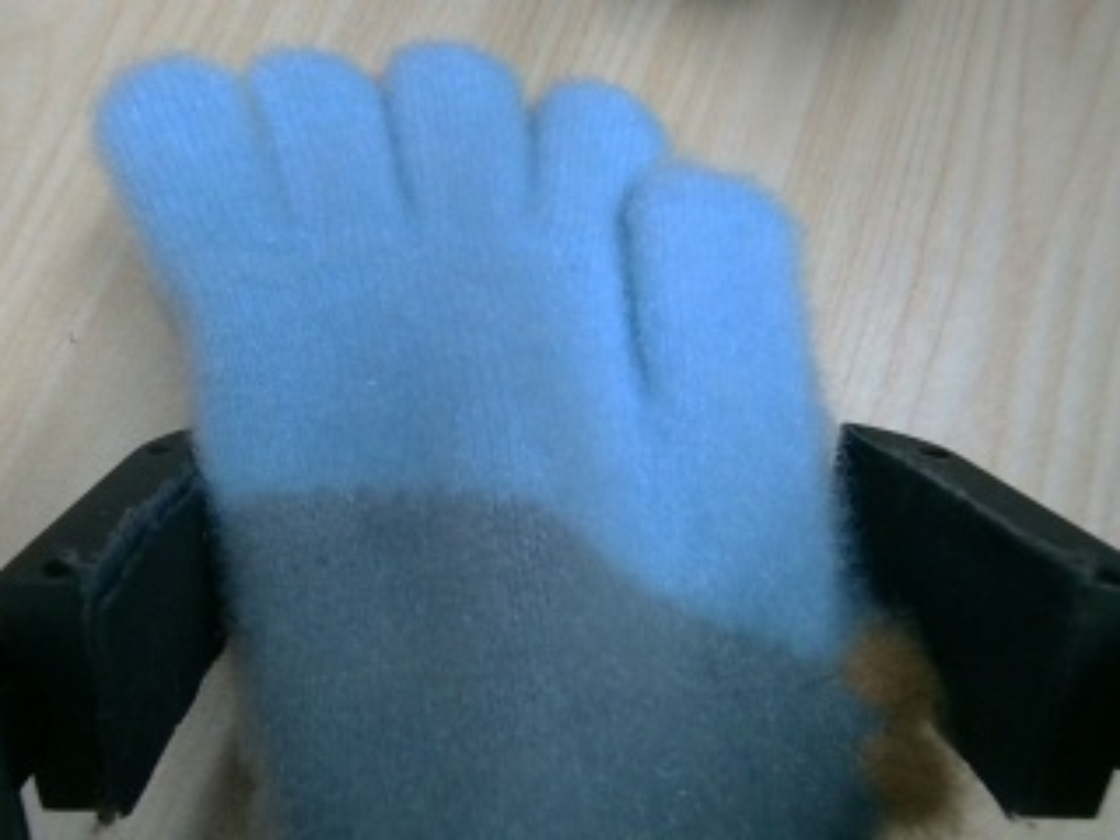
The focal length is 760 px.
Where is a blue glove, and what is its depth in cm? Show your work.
Pixel: (477, 404)
Endpoints: (216, 495), (821, 403)
Apparent size = sqrt((821 - 216)^2 + (495 - 403)^2) = 612 px
Real size ≈ 6.9 cm
Distance from the camera = focal length * real size / apparent size = 760 * 6.9 / 612 = 8.6 cm
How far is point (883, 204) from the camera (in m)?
0.121
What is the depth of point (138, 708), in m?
0.068
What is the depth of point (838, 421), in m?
0.103
